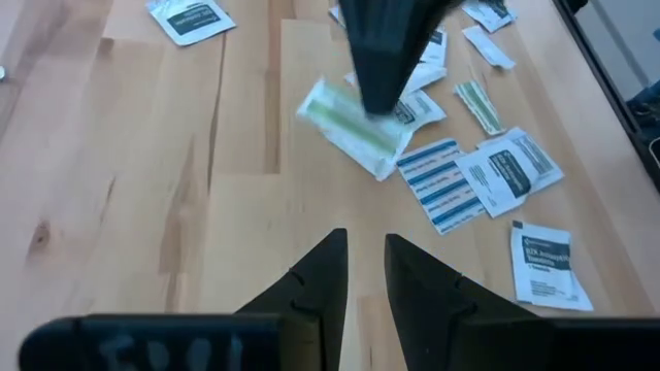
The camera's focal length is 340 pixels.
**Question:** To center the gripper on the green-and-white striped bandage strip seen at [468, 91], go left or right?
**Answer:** Right

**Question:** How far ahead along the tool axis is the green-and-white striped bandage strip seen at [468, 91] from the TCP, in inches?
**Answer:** 8.0 in

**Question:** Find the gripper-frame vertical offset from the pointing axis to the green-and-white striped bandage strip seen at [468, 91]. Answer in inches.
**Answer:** 1.4 in up

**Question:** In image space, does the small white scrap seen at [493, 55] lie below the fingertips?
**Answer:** No

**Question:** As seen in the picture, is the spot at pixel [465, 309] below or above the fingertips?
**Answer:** Below

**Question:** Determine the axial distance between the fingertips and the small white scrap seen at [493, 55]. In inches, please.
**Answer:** 9.7 in

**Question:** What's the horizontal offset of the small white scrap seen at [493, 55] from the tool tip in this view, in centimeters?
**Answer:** 14.2 cm to the right

